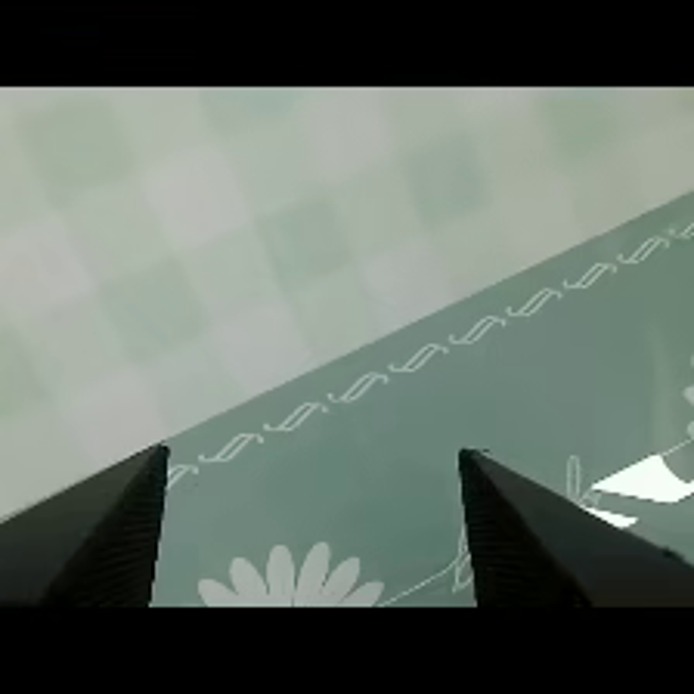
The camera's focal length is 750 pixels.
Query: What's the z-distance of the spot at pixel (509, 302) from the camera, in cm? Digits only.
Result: 38.3
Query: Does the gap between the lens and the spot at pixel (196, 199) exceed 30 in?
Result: No.
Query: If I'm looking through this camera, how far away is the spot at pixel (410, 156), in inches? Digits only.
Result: 14.1
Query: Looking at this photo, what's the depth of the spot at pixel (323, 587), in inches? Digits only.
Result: 15.0
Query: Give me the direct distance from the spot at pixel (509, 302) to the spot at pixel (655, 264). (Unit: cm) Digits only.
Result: 8.8
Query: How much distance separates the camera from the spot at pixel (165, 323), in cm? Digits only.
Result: 34.1
